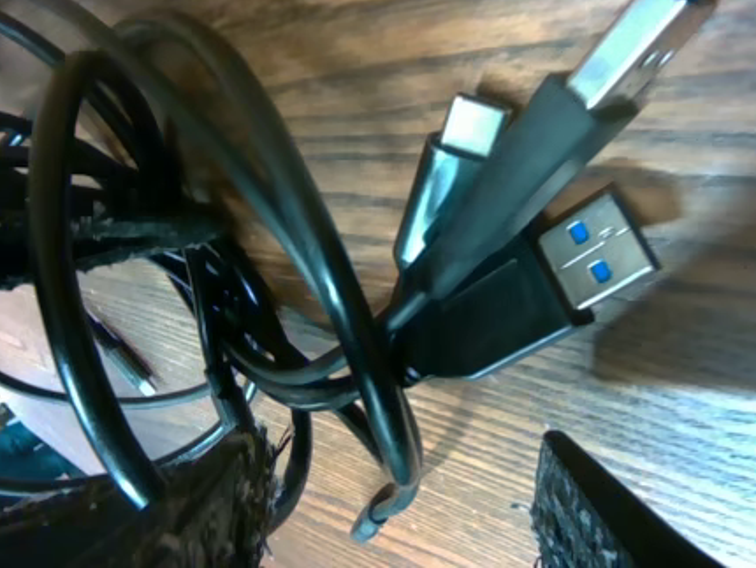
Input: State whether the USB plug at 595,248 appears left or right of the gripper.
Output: right
